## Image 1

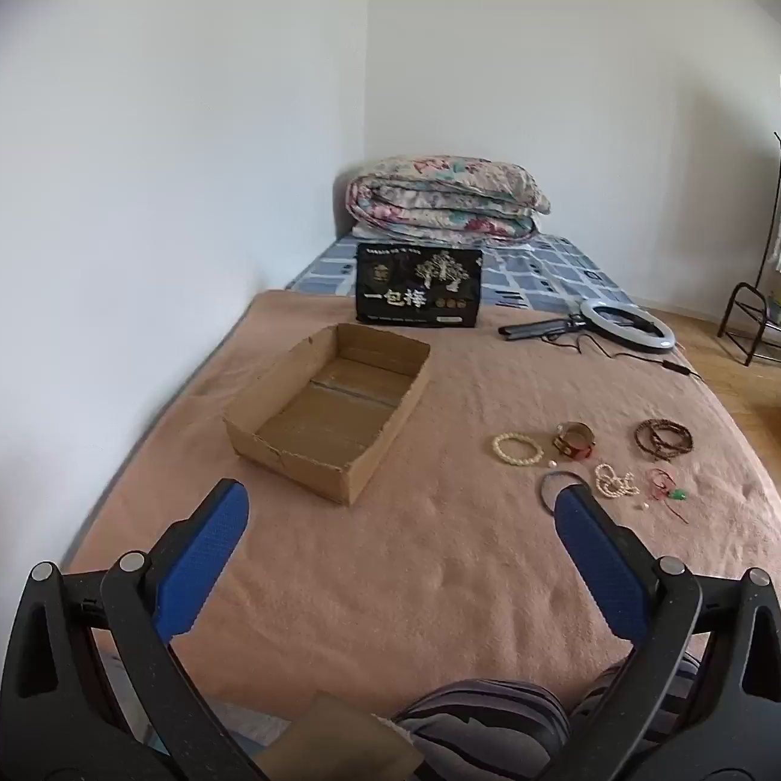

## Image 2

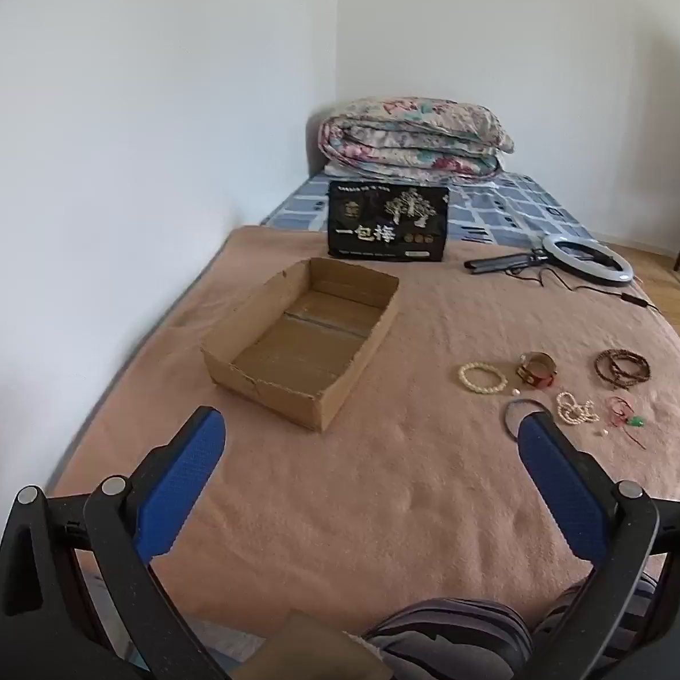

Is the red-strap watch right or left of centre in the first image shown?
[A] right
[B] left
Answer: A
